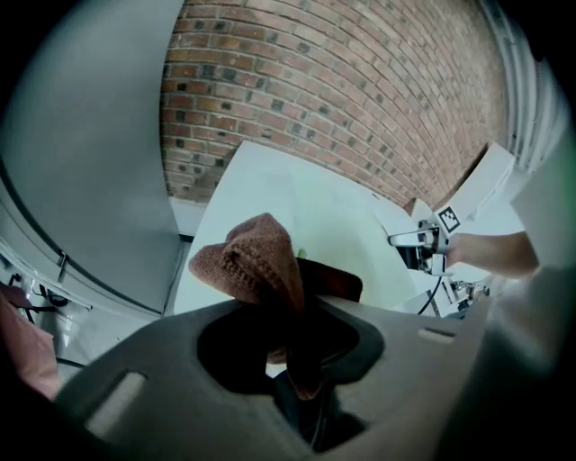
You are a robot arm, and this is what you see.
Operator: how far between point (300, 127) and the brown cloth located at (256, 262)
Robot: 59.8 cm
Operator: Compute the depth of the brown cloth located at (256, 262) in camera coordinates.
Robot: 6.2 cm
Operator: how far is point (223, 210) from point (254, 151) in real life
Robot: 32.2 cm
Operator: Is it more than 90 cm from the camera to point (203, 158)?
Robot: no
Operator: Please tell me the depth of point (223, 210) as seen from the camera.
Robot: 22.4 cm
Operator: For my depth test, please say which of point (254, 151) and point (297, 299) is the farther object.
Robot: point (254, 151)
